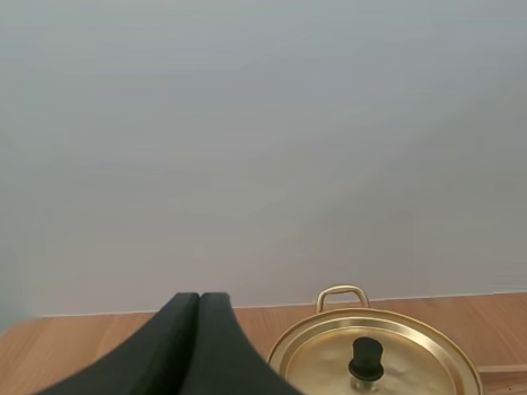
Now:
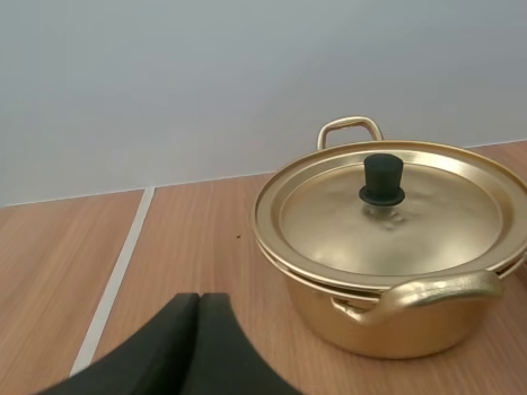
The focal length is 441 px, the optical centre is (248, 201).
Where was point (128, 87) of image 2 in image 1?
[161, 231]
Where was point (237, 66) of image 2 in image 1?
[253, 222]
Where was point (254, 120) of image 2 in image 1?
[263, 263]
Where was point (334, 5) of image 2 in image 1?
[335, 184]
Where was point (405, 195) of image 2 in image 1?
[384, 371]
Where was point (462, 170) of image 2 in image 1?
[430, 347]
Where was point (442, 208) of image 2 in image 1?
[412, 386]
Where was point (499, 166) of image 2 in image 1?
[457, 348]
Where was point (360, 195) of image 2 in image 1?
[349, 368]
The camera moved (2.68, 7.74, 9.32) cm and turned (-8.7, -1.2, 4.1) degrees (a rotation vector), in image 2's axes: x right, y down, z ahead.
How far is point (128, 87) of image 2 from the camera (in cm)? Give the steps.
Match in image 1: (161, 231)
Lens distortion: small
With the camera's turn undone = (161, 231) rotated by (8.7, 1.2, -4.1) degrees = (171, 170)
Disparity in y = 170 - 87 = 83 px
Pixels from centre = 170 - 201 = -31 px
Depth = (focal length * move down - pixels from centre * move ahead) / disparity = (441 * 7.74 - (-31) * 9.32) / 83 = (3413.34 - (-288.92)) / 83 = 3702.26 / 83 = 44.6 cm
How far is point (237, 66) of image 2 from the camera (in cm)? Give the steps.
Match in image 1: (253, 222)
Lens distortion: small
With the camera's turn undone = (253, 222) rotated by (8.7, 1.2, -4.1) degrees = (261, 154)
Disparity in y = 154 - 66 = 88 px
Pixels from centre = 154 - 201 = -47 px
Depth = (focal length * move down - pixels from centre * move ahead) / disparity = (441 * 7.74 - (-47) * 9.32) / 88 = (3413.34 - (-438.04)) / 88 = 3851.38 / 88 = 43.8 cm
